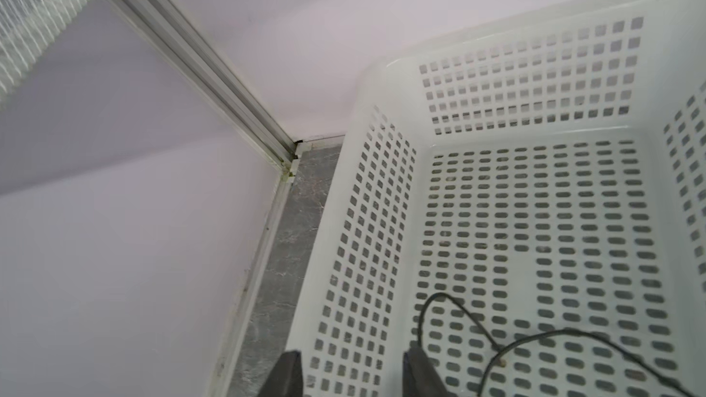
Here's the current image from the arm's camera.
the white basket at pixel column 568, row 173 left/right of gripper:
Right
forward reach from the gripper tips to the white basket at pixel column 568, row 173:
193 mm
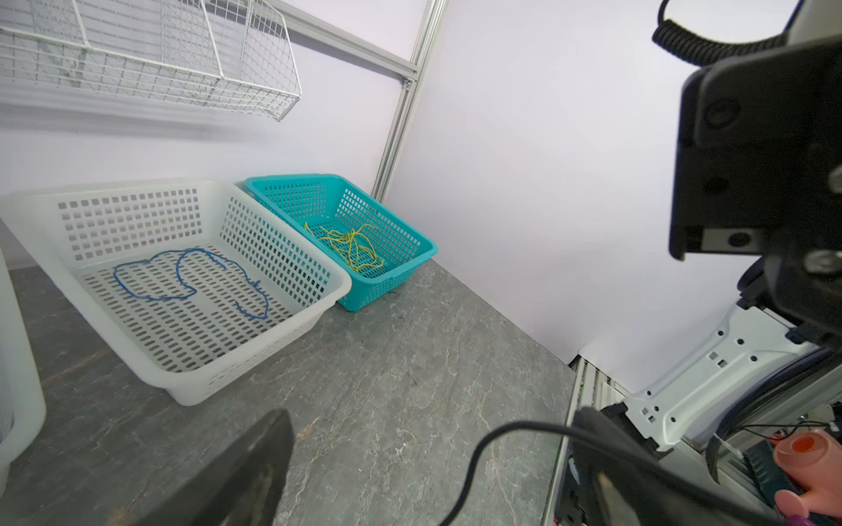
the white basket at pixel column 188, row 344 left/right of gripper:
Left
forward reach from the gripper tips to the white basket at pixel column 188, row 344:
247 mm
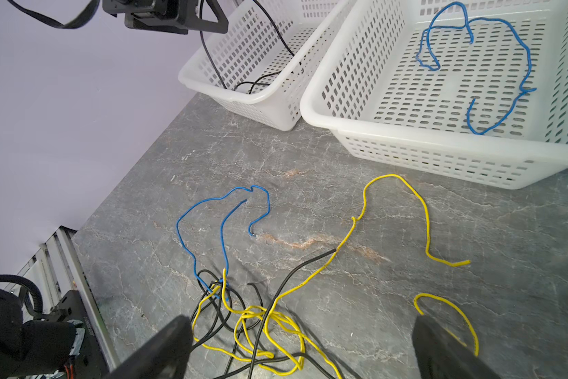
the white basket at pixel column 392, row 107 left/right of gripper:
Right
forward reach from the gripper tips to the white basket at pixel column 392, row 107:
295 mm
